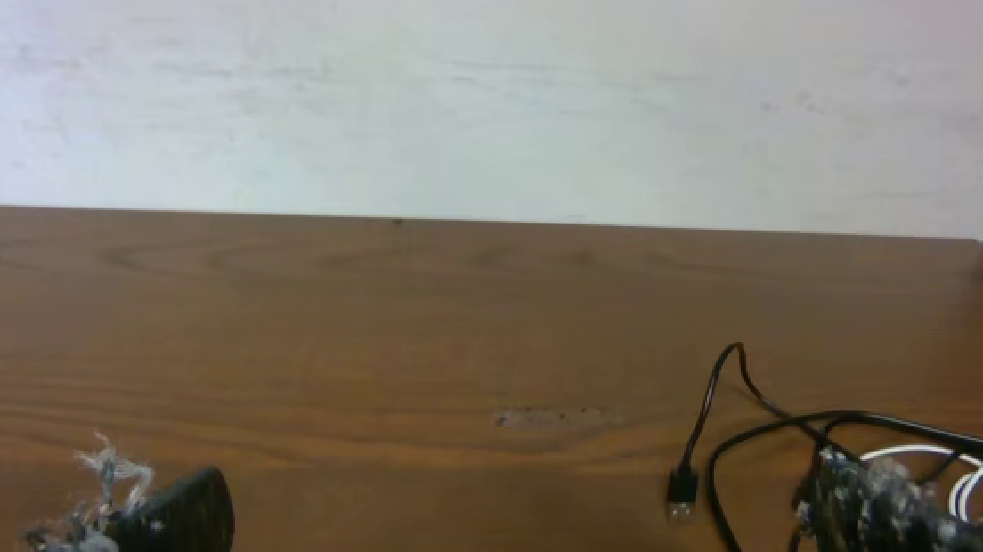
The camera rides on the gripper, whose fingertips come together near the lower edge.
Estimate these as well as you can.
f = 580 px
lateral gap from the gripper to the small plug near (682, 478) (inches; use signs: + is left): -3.7
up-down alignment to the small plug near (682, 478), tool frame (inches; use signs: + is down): 5.6
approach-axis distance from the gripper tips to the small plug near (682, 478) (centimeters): 18.3
